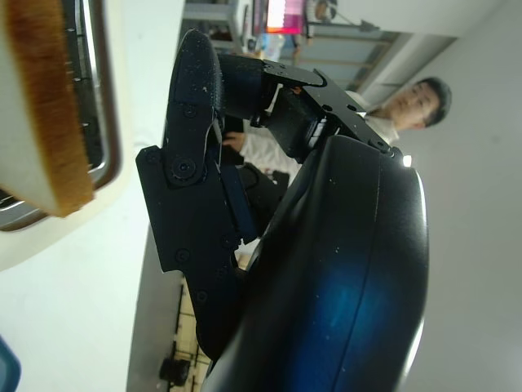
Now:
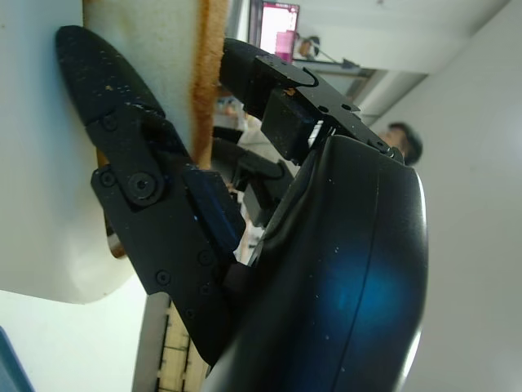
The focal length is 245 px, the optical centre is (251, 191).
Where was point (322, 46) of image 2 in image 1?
[339, 7]
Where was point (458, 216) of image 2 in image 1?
[479, 192]
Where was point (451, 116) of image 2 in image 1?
[479, 84]
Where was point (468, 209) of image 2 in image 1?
[490, 185]
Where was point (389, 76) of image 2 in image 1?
[414, 39]
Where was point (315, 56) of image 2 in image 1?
[331, 19]
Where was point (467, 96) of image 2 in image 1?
[498, 63]
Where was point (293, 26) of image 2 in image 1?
out of view
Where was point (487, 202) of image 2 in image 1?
[511, 178]
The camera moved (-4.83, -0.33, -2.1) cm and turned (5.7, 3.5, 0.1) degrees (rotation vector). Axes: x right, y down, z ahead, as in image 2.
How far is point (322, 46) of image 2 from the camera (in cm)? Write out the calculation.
Same point in image 1: (339, 7)
Lens distortion: small
Without the rotation = (339, 7) rotated by (-5.7, -3.5, -0.1) degrees = (317, 45)
Shift in x = 317 - 322 = -5 px, too small to triangulate
Depth by eye ≈ 281.9 cm
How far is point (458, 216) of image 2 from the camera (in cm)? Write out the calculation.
Same point in image 1: (479, 192)
Lens distortion: small
Without the rotation = (479, 192) rotated by (-5.7, -3.5, -0.1) degrees = (454, 215)
Shift in x = 454 - 458 = -4 px, too small to triangulate
Depth by eye ≈ 228.5 cm
